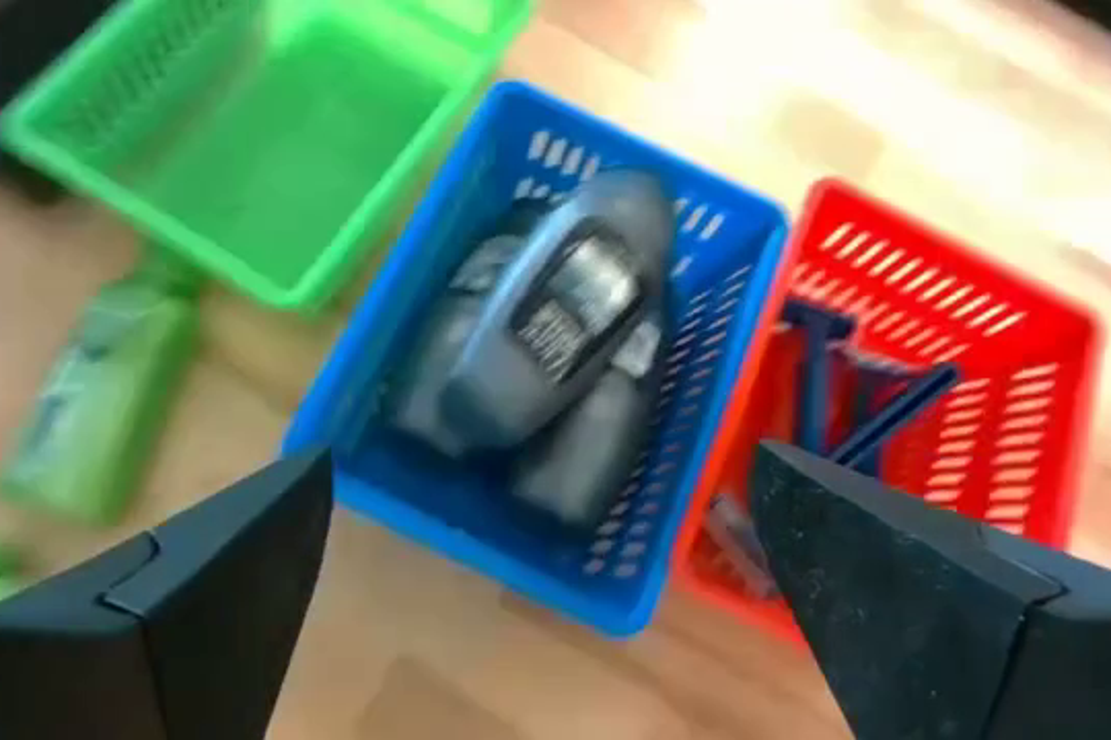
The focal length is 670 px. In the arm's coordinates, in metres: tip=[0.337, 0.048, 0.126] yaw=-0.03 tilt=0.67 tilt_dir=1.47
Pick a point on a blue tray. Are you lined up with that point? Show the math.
Blue tray: pixel (453, 484)
Going straight down, the gripper lands at: (507, 534)
Error right in the image ~ -0.019 m
Error up in the image ~ 0.016 m
Image right, in the arm's axes = (cos(yaw), sin(yaw)) = (cos(-0.03), sin(-0.03)) = (1.000, -0.030)
Image up, in the arm's axes = (-sin(yaw), cos(yaw)) = (0.030, 1.000)
Move = error right * image right + error up * image up = -0.019 * (1.000, -0.030) + 0.016 * (0.030, 1.000) = (-0.019, 0.017) m
Target = tip + move = (0.337, 0.048) + (-0.019, 0.017) = (0.318, 0.065) m
Length of the move = sqrt((-0.019)**2 + 0.017**2) = 0.025 m
Lined up (within 0.02 m)? 0.025 >= 0.02, so no
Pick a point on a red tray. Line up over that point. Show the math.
Red tray: pixel (990, 327)
Going straight down, the gripper lands at: (507, 534)
Error right in the image ~ 0.179 m
Error up in the image ~ 0.075 m
Image right, in the arm's axes = (cos(yaw), sin(yaw)) = (cos(-0.03), sin(-0.03)) = (1.000, -0.030)
Image up, in the arm's axes = (-sin(yaw), cos(yaw)) = (0.030, 1.000)
Move = error right * image right + error up * image up = 0.179 * (1.000, -0.030) + 0.075 * (0.030, 1.000) = (0.181, 0.070) m
Target = tip + move = (0.337, 0.048) + (0.181, 0.070) = (0.518, 0.118) m
Length of the move = sqrt(0.181**2 + 0.070**2) = 0.194 m
Already lined up (within 0.02 m)? 0.194 >= 0.02, so no
